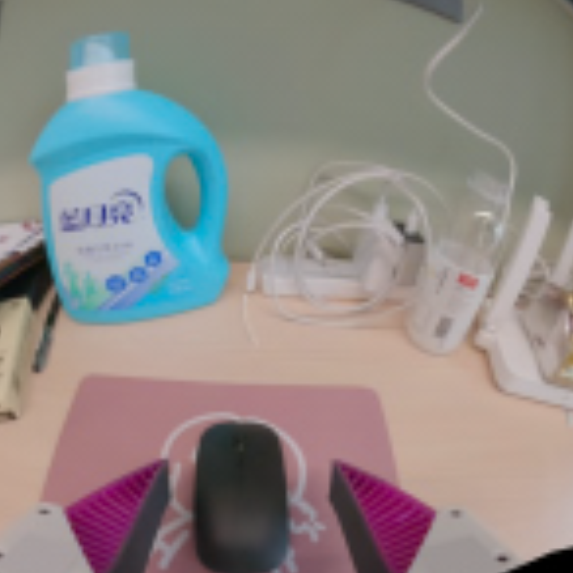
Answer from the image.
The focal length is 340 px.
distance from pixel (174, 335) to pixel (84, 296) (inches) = 3.9
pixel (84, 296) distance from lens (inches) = 11.4
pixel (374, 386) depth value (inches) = 11.4
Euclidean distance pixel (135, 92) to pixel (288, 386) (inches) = 10.9
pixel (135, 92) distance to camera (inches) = 8.9
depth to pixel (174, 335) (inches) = 12.4
